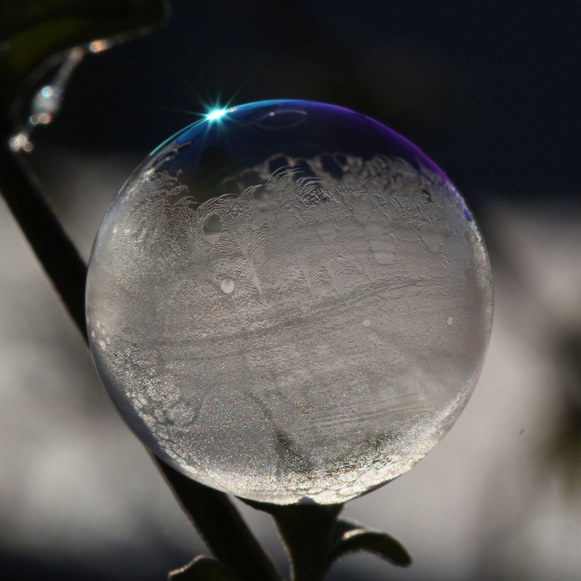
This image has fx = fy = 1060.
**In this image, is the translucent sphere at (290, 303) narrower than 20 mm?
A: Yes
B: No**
B: No

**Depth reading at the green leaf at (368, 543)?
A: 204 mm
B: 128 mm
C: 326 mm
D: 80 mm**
B: 128 mm

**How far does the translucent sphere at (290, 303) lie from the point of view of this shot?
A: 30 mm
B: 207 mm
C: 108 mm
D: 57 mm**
C: 108 mm

